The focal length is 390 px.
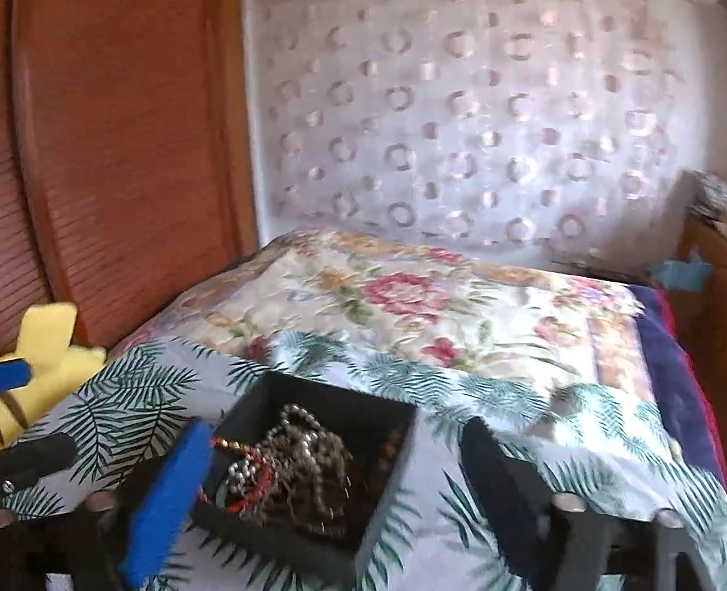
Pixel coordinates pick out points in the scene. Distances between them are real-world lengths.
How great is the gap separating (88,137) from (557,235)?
203.4 centimetres

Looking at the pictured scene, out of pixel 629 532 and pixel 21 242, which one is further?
pixel 21 242

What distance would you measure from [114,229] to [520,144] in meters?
1.78

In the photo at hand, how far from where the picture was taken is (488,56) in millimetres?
1579

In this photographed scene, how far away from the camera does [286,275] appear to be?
3.896ft

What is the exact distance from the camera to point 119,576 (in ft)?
0.16

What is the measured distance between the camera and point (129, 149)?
2.843ft

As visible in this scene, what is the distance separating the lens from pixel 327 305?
1077 mm

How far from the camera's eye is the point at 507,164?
179.9 cm

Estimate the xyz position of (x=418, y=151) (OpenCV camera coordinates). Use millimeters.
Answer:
(295, -758, 1927)

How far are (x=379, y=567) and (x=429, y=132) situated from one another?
197.2 cm

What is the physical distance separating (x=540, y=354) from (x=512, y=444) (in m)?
0.65

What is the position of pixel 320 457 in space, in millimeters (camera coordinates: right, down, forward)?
(-31, 120, 270)

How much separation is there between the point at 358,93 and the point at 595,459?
2034 millimetres

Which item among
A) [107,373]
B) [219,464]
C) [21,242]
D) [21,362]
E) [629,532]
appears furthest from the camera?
[21,242]

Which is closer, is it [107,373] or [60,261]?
[107,373]

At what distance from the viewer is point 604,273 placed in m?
1.80

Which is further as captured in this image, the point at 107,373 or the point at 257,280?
the point at 257,280

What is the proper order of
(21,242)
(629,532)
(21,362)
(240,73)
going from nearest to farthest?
(629,532) → (21,362) → (21,242) → (240,73)

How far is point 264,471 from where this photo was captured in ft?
0.85

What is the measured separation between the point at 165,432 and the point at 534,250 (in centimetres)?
200.2

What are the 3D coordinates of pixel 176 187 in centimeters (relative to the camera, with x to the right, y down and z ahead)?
(-57.3, -34.7, 107.3)

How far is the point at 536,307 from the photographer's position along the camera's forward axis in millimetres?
1086
